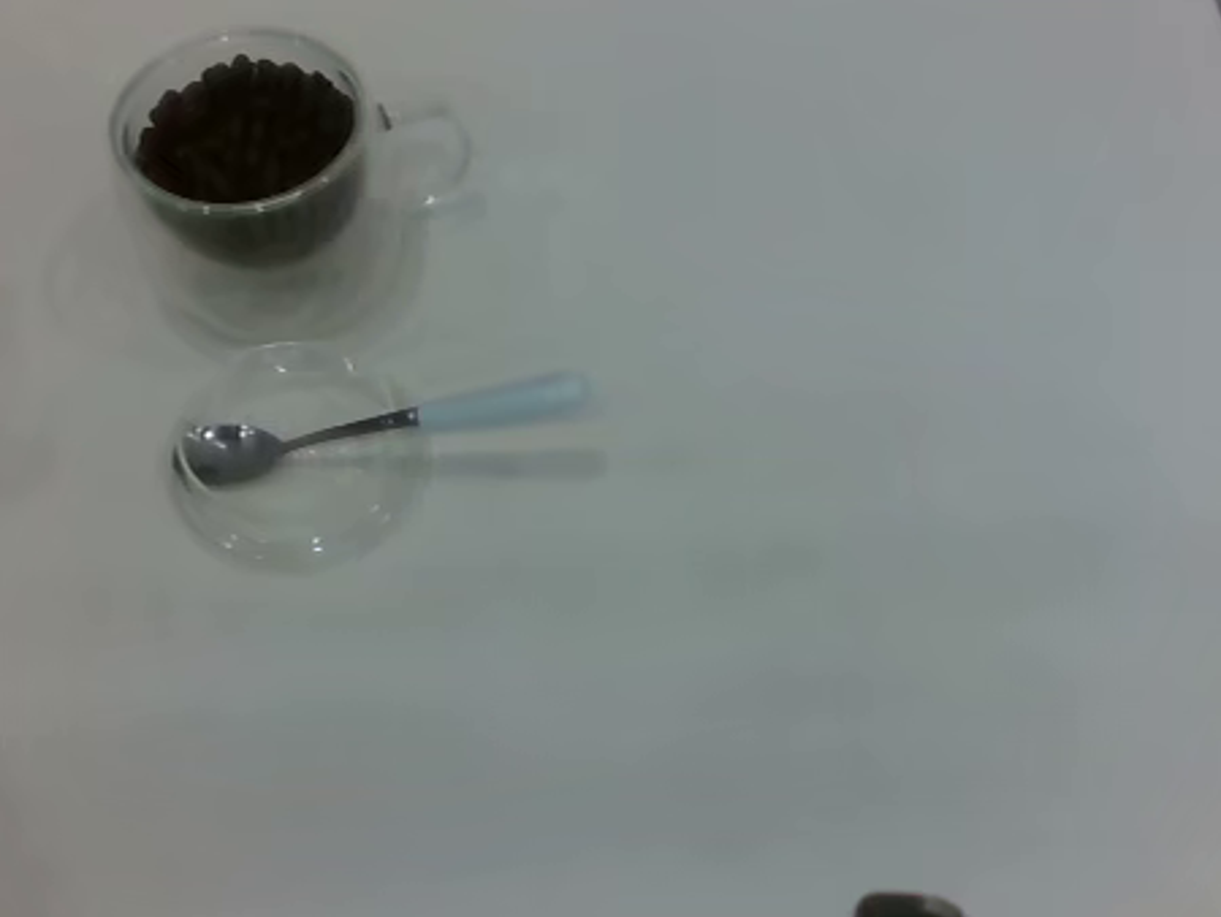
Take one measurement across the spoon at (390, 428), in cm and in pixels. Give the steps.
Real size ≈ 13.9 cm
Edges: (183, 459), (583, 400)
Size in the image = √((583 - 183)² + (459 - 400)²) = 404 px
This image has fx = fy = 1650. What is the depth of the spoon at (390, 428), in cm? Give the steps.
Distance = focal length · real size / size in the image = 1650 · 13.9 / 404 = 56.8 cm
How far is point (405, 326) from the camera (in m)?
0.60
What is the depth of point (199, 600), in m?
0.54
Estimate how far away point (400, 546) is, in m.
0.55
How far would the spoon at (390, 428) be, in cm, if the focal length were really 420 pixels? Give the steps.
Distance = focal length · real size / size in the image = 420 · 13.9 / 404 = 14.5 cm
